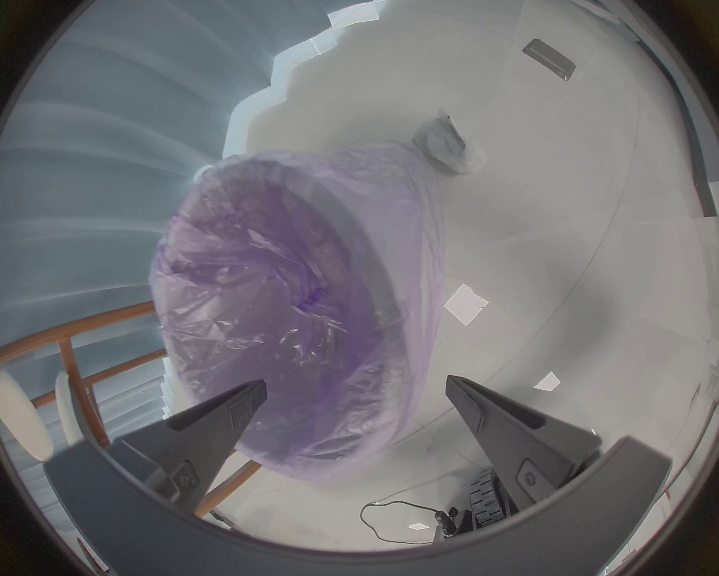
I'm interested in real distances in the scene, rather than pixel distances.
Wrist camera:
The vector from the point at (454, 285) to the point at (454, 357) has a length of 0.123 metres.
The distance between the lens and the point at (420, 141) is 0.279 metres.
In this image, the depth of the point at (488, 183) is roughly 0.259 metres.
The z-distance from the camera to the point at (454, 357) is 0.306 metres.
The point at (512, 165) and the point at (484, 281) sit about 0.205 metres from each other.
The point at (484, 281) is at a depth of 0.280 metres.
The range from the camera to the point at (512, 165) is 0.241 metres.
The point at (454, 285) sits 0.295 metres from the camera.
